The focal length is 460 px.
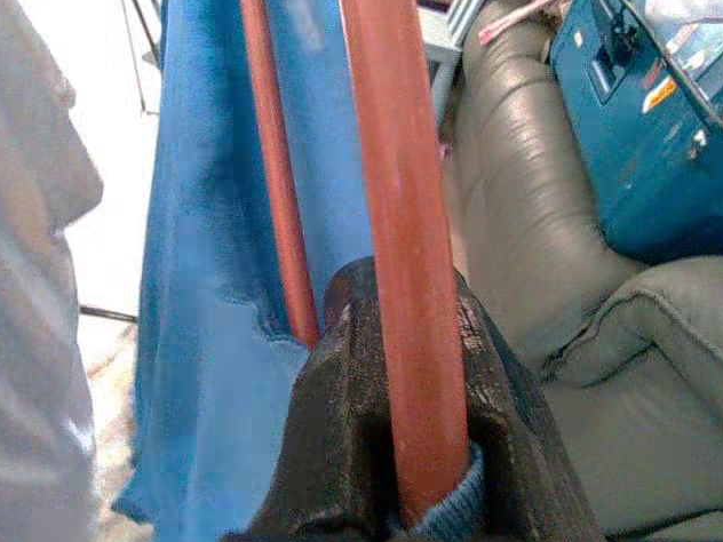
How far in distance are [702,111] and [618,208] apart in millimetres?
138

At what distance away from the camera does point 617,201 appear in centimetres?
58.5

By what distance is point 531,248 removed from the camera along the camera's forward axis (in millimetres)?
698

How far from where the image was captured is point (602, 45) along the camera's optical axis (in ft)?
2.338

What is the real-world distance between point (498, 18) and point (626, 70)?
23.71 inches

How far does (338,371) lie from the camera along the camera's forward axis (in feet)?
0.213

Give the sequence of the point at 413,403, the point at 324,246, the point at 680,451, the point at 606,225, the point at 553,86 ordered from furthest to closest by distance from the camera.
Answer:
1. the point at 553,86
2. the point at 606,225
3. the point at 680,451
4. the point at 324,246
5. the point at 413,403

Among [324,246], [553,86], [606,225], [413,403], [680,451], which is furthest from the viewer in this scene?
[553,86]

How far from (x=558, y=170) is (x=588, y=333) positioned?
0.962 feet

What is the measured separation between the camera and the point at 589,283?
563 mm

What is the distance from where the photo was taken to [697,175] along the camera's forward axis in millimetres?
469

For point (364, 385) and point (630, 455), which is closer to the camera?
point (364, 385)

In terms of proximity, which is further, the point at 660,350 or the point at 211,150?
the point at 660,350

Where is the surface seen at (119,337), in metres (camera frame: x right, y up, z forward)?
(-0.442, -0.123, 0.848)

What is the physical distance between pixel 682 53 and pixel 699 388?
371mm

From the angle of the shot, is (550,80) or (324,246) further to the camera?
(550,80)

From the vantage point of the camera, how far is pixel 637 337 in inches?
18.95

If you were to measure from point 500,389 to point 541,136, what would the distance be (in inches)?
32.71

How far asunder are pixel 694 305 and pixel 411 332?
47.0 cm

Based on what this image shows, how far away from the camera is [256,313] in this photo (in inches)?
4.57

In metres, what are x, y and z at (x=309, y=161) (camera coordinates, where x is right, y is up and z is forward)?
(-0.014, 0.028, 0.121)

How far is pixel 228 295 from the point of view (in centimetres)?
12.0

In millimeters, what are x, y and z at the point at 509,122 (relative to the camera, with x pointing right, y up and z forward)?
(284, 283, 887)
